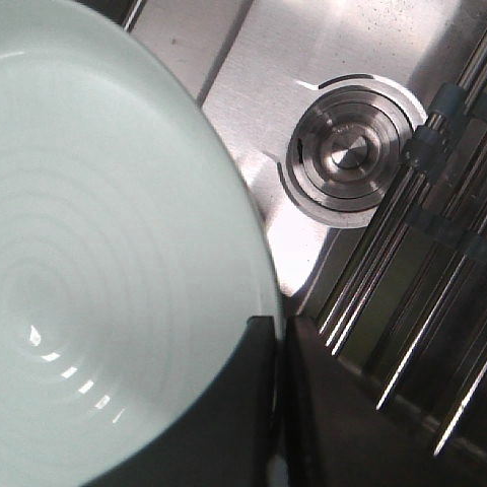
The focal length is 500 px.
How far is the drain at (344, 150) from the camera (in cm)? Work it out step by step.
Physical span ~ 12.1 cm
Opposite edges: (311, 216), (376, 90)
Span in pixels = sqrt((376 - 311)**2 + (216 - 90)**2) = 142 px
Distance from the camera = focal length * physical span / span in pixels = 500 * 12.1 / 142 = 42.6 cm
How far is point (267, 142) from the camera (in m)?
0.46
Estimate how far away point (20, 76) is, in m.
0.14
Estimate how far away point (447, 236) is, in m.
0.36
